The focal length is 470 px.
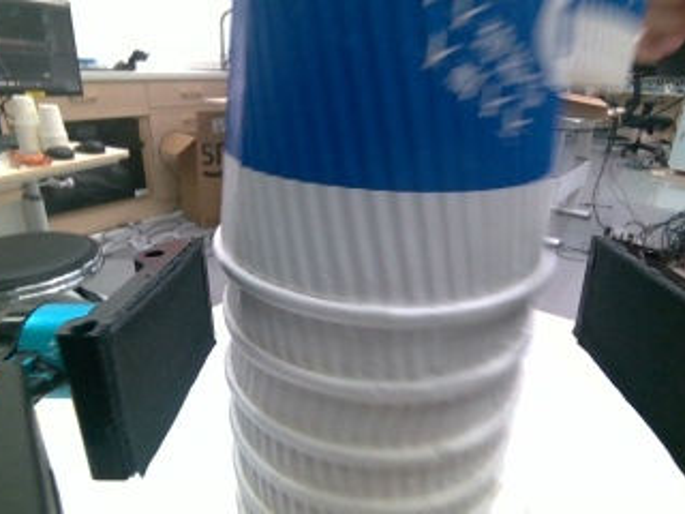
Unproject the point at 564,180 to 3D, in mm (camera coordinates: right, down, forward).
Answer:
(1368, -469, 2827)

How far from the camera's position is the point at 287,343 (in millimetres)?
91

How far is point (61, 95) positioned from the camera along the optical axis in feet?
5.710

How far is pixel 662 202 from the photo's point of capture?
329.2 centimetres

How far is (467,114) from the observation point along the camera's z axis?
0.073 meters

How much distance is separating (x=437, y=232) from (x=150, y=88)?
2.997 meters

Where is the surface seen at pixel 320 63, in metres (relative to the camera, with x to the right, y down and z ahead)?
(-0.003, -0.030, 0.072)

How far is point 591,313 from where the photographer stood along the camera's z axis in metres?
0.095

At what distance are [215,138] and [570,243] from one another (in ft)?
7.052

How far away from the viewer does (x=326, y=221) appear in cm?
8.0

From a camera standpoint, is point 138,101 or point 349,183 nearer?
point 349,183

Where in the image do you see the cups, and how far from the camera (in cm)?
[382,266], 8.1 cm

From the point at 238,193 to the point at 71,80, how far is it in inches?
80.71

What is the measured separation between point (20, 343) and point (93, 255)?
3.840ft

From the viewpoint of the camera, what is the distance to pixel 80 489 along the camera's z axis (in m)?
0.375

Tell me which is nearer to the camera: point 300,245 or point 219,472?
point 300,245

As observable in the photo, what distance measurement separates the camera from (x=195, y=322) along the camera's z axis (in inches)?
3.56

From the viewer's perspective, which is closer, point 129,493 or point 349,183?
point 349,183
